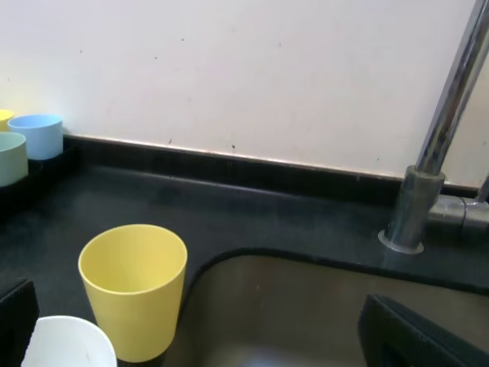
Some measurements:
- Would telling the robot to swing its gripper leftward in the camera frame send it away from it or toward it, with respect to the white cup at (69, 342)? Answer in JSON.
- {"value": "toward it"}
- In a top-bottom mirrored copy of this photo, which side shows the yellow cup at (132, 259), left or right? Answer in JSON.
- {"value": "left"}
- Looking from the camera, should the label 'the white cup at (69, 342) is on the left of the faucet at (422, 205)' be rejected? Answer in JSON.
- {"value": "no"}
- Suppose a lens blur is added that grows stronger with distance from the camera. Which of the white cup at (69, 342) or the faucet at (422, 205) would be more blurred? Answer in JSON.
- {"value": "the faucet"}
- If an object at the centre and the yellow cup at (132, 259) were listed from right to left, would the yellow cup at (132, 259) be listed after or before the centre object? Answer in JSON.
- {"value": "after"}
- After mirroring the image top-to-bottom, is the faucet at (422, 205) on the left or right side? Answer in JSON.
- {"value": "right"}
